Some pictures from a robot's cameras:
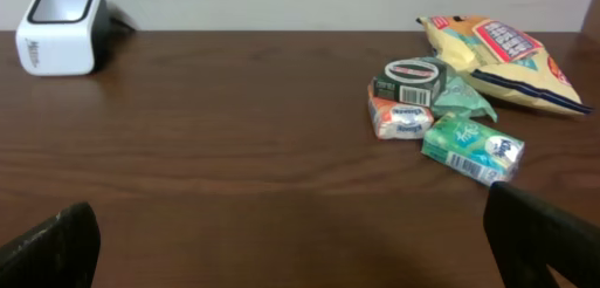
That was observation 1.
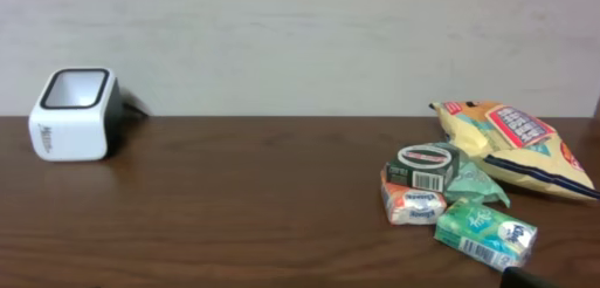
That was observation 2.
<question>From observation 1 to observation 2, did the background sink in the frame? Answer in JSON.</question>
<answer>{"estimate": "yes"}</answer>
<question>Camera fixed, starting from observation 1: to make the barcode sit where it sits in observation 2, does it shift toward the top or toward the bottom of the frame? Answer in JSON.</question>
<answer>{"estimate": "toward the bottom"}</answer>
